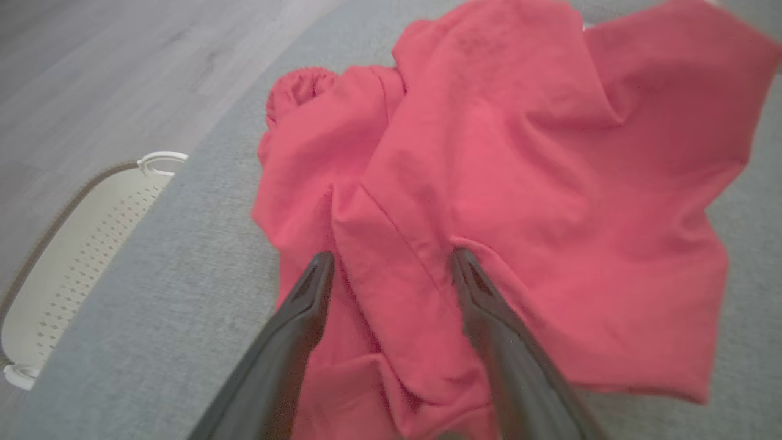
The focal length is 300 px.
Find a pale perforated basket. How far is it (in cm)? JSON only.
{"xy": [74, 244], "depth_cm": 41.5}
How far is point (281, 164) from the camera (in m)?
0.11
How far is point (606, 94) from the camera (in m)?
0.11
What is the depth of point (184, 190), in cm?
16.1
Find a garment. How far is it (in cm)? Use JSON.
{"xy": [519, 195], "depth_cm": 10.5}
